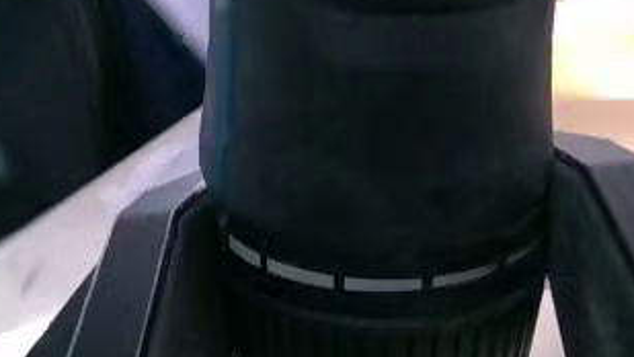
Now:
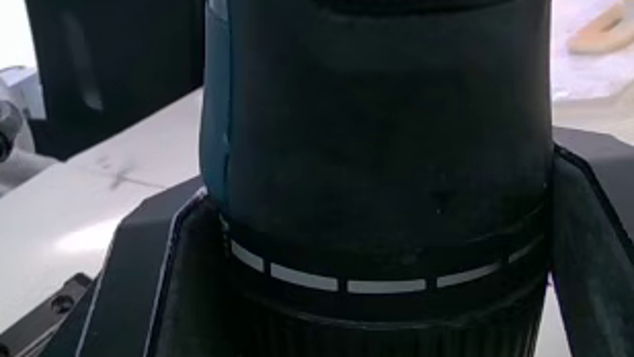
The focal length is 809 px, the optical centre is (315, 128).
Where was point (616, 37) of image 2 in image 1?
hidden
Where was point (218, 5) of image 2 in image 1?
on the gripper
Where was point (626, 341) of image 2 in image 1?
on the gripper
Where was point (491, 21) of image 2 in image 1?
on the gripper
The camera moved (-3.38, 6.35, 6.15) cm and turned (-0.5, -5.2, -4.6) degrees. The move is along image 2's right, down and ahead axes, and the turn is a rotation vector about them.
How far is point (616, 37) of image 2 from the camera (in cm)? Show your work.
Same point in image 1: hidden, so can't triangulate
Depth ≈ 48.3 cm
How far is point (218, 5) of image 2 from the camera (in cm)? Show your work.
Same point in image 1: it moves with the camera, so can't triangulate
Depth ≈ 7.5 cm
